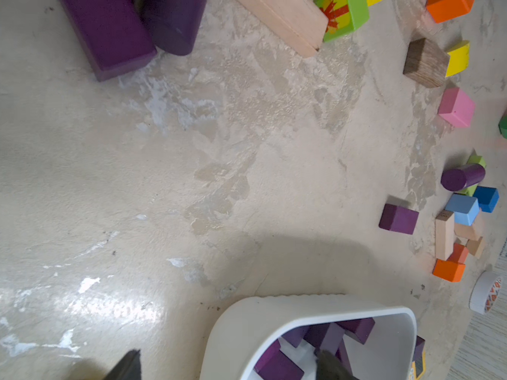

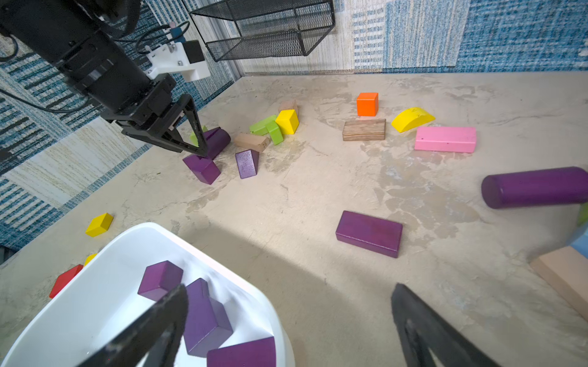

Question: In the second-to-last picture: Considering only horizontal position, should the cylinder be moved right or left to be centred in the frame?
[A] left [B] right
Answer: [B]

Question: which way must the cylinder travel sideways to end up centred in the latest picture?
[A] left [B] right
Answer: [A]

